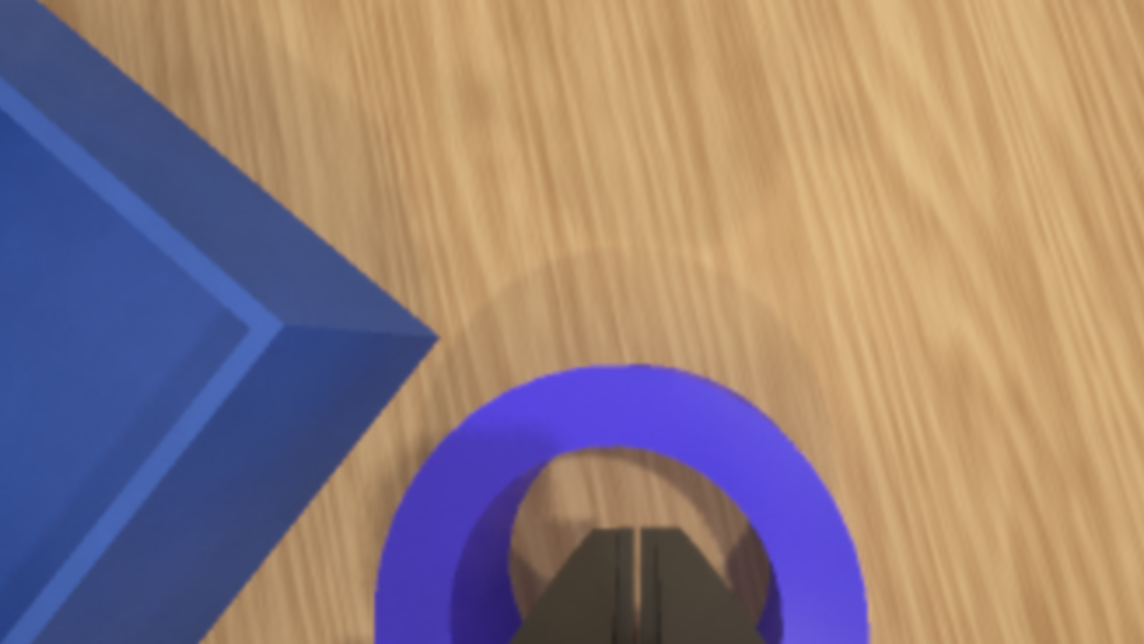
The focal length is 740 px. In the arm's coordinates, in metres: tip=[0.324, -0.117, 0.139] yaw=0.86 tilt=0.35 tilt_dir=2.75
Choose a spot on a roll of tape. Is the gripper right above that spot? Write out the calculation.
Roll of tape: pixel (470, 589)
Where the gripper would land: (678, 469)
Gap right in the image ~ -0.051 m
Gap up in the image ~ -0.025 m
Image right, in the arm's axes = (cos(yaw), sin(yaw)) = (cos(0.86), sin(0.86)) = (0.652, 0.758)
Image up, in the arm's axes = (-sin(yaw), cos(yaw)) = (-0.758, 0.652)
Move = gap right * image right + gap up * image up = -0.051 * (0.652, 0.758) + (-0.025) * (-0.758, 0.652) = (-0.014, -0.055) m
Goal = tip + move = (0.324, -0.117) + (-0.014, -0.055) = (0.310, -0.172) m
Distance to move = sqrt((-0.014)**2 + (-0.055)**2) = 0.057 m
Lined up (within 0.02 m)? 0.057 >= 0.02, so no
